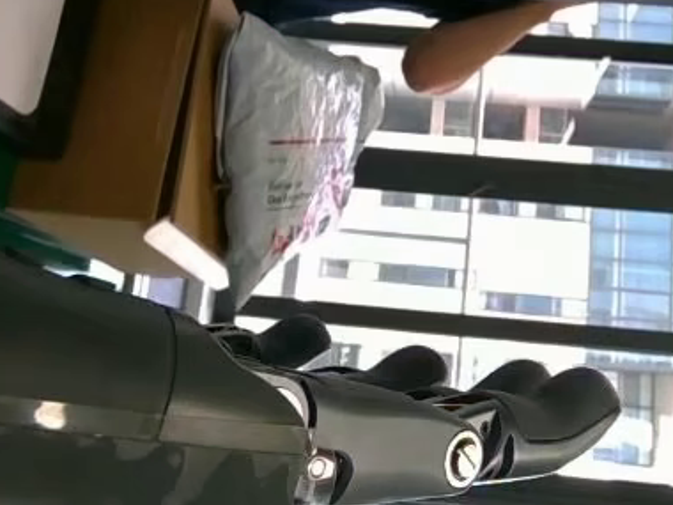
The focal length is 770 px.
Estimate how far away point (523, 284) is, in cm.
333.0
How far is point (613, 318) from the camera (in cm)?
322.7
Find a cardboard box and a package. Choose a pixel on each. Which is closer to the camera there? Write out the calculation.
Cardboard box: at (126, 201), depth ~ 56.5 cm
Package: at (298, 93), depth ~ 66.7 cm
Compare the depths: 56.5 < 66.7
Answer: cardboard box
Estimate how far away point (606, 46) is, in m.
3.44
